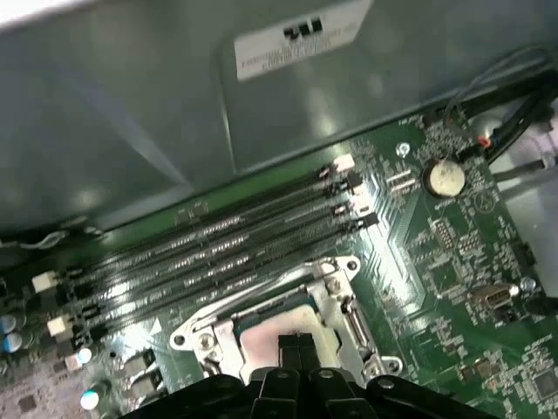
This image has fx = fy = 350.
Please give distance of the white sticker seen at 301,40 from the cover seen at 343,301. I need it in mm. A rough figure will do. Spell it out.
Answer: One hundred thirty-two millimetres.
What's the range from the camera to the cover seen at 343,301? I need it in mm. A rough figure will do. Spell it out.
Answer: One hundred seventy-four millimetres.
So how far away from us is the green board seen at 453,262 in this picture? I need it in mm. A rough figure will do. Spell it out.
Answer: One hundred eighty-six millimetres.
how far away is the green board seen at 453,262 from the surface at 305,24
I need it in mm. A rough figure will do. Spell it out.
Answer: One hundred sixty-one millimetres.
